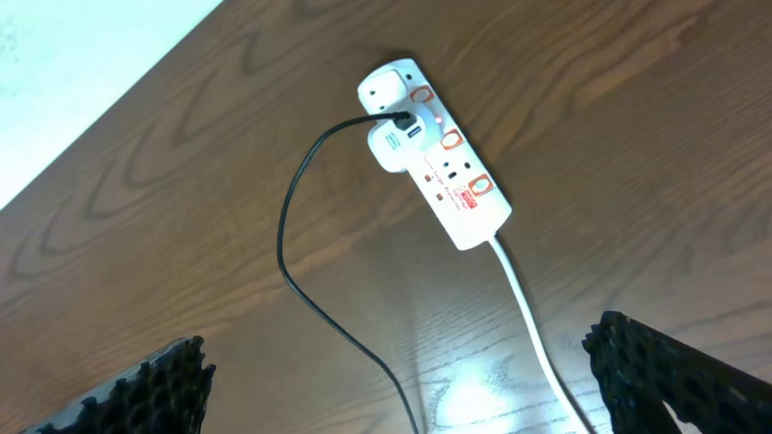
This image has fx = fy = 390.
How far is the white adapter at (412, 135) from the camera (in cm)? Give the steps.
Actual size ~ 20.5 cm
Edges: (371, 74), (484, 241)
Size in the image = sqrt((484 - 371)**2 + (241 - 74)**2) = 202 px
Distance from the camera = focal length * actual size / size in the image = 390 * 20.5 / 202 = 39.6 cm
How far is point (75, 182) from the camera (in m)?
0.574
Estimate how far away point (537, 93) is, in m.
0.384
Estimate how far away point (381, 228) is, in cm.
43.7
